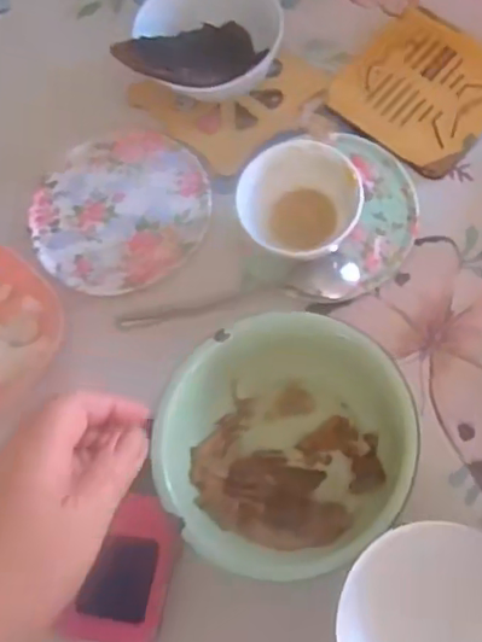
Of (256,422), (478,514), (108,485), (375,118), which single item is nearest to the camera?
(108,485)

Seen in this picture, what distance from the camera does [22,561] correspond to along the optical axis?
0.33 meters

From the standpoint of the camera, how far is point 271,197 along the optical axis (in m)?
0.61

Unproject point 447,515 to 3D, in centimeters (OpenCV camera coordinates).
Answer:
(15.8, 14.9, 53.4)

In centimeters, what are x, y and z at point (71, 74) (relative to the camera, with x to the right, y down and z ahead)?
(-16.6, -24.8, 75.0)

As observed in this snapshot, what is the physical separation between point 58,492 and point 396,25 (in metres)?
0.56

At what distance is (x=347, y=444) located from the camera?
1.830 feet

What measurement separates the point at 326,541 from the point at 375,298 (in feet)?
0.67

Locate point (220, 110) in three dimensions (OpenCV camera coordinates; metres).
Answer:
(-0.017, -0.201, 0.693)

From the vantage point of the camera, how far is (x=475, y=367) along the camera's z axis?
57.0 cm

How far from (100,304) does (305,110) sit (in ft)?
0.86

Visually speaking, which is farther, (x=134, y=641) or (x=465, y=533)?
(x=134, y=641)

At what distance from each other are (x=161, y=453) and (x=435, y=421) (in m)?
0.21

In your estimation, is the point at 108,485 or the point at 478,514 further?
the point at 478,514

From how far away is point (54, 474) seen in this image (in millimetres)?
345

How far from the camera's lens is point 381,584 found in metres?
0.46

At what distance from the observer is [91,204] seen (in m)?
0.68

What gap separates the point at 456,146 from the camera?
2.093 feet

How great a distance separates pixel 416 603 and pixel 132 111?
516mm

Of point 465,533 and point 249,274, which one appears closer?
point 465,533

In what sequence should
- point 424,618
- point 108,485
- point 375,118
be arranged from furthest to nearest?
1. point 375,118
2. point 424,618
3. point 108,485

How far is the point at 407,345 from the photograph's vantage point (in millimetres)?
584
